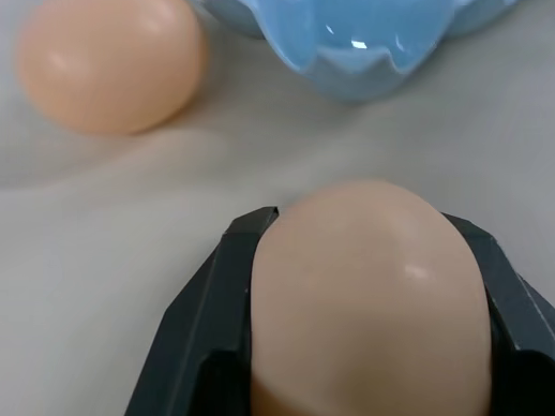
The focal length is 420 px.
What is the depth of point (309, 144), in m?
0.117
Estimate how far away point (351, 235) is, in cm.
6.7
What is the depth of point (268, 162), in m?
0.113
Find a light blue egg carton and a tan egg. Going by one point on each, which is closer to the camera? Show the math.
Light blue egg carton: pixel (375, 6), depth ≈ 12.6 cm
Tan egg: pixel (371, 307), depth ≈ 6.1 cm
Comparison: 6.1 < 12.6
Closer to the camera: tan egg
